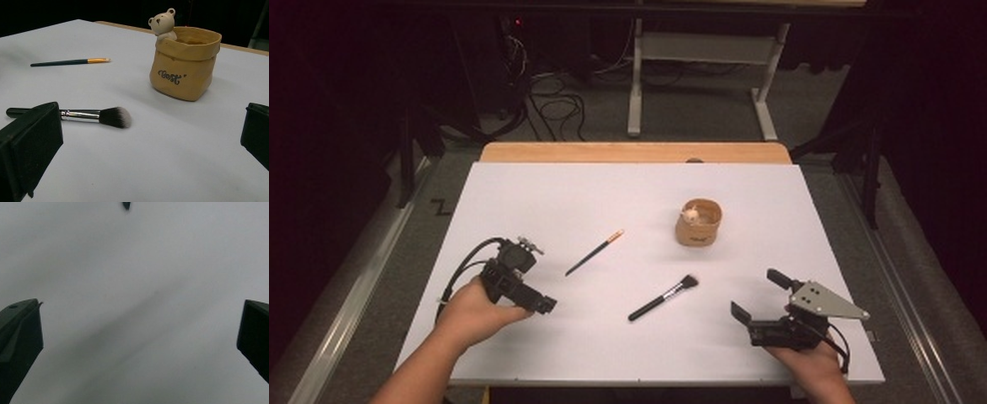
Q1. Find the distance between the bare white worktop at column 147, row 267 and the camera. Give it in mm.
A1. The bare white worktop at column 147, row 267 has a depth from the camera of 143 millimeters.

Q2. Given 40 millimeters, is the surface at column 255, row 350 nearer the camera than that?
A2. no

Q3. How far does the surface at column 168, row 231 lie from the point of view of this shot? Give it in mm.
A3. Relative to the camera, the surface at column 168, row 231 sits at a depth of 146 millimeters.

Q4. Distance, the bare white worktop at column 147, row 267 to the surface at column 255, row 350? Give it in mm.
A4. From the bare white worktop at column 147, row 267 to the surface at column 255, row 350 it is 78 millimeters.

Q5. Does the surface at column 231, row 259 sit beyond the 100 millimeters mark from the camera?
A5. yes

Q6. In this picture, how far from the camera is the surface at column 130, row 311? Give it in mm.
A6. The camera is separated from the surface at column 130, row 311 by 140 millimeters.

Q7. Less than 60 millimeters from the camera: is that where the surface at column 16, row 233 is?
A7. no

